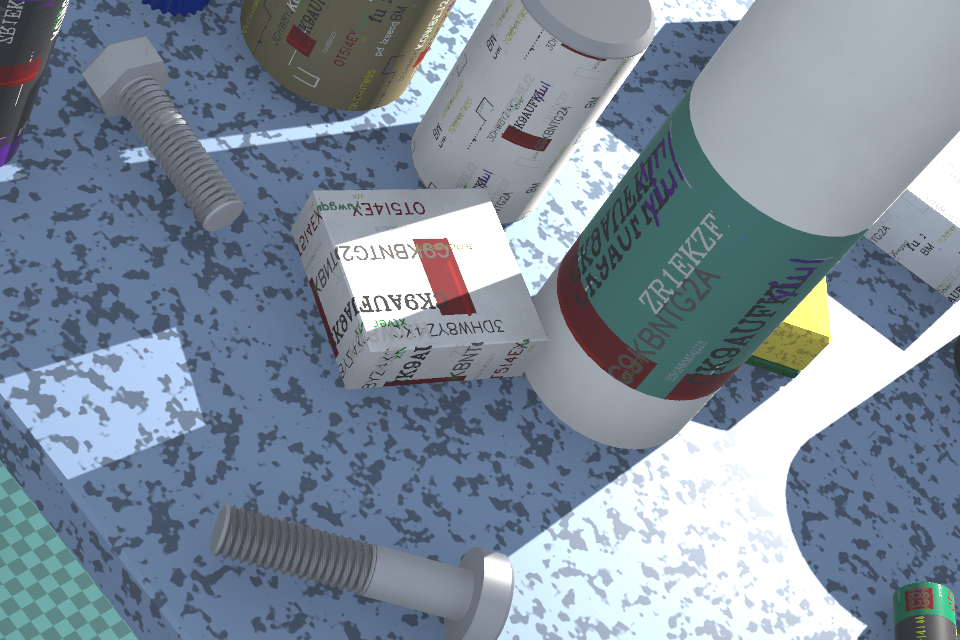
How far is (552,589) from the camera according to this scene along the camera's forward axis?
2.363 ft

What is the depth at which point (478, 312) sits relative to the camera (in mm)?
749

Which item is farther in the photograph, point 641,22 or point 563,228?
point 563,228

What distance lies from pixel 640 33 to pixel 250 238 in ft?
0.60

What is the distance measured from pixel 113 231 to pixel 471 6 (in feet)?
0.85

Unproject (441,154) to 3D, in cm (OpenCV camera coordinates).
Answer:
(-1.7, -7.4, 80.0)

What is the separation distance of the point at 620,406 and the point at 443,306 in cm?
8.6

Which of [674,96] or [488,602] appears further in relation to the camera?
[674,96]

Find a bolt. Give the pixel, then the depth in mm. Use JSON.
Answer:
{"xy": [376, 570], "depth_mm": 658}

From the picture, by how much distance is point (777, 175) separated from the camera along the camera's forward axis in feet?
2.13

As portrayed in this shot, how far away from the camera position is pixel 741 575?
2.512 feet

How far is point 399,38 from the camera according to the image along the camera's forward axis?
78.8 centimetres

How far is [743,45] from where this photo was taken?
0.65 metres

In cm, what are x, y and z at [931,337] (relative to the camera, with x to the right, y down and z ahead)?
(22.8, 0.9, 90.8)

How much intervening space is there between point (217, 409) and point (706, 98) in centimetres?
22.3

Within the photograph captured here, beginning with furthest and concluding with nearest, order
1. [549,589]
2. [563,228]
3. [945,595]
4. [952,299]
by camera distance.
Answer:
[952,299] > [563,228] > [945,595] > [549,589]

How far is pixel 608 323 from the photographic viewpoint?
731mm

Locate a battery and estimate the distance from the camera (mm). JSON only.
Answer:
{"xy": [924, 612], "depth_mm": 764}

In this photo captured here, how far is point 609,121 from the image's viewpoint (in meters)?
0.90
